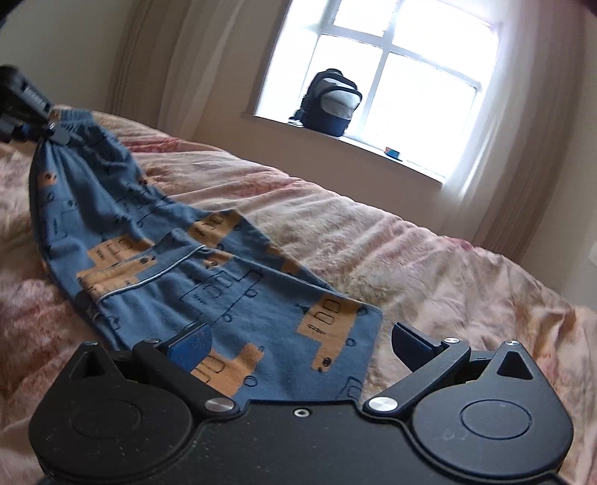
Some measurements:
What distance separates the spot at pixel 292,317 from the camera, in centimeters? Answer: 22.7 cm.
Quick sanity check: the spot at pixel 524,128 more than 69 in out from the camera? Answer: No.
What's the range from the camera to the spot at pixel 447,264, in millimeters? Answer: 357 mm.
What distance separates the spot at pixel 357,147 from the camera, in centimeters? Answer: 147.7 cm.
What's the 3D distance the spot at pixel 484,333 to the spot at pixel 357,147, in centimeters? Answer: 142.0 cm.
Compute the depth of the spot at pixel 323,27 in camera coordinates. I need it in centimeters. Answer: 161.4 cm.
